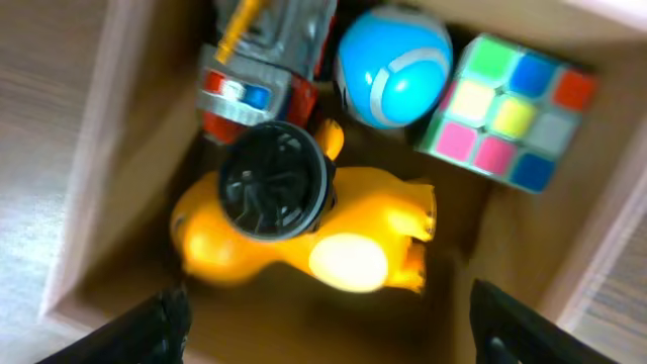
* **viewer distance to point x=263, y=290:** 20.4 centimeters
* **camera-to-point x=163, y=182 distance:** 17.7 centimeters
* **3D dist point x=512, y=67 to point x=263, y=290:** 17.8 centimeters
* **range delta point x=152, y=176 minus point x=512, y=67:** 2.4 centimeters
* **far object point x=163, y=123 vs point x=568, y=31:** point x=163, y=123
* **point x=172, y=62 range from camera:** 14.7 centimeters
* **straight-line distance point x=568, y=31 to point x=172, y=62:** 16.3 centimeters
